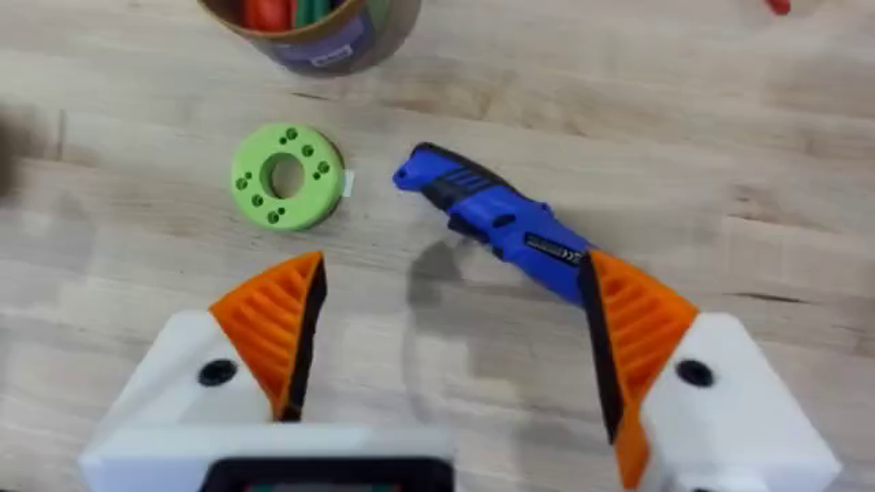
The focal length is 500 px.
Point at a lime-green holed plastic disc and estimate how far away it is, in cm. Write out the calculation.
Pixel: (280, 213)
Endpoints: (233, 171), (342, 184)
Size in pixels = sqrt((342 - 233)**2 + (184 - 171)**2) = 110 px
True size ~ 8.9 cm
Distance = focal length * true size / size in pixels = 500 * 8.9 / 110 = 40.5 cm
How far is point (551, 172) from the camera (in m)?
0.408
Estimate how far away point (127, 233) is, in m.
0.432
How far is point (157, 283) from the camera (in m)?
0.429
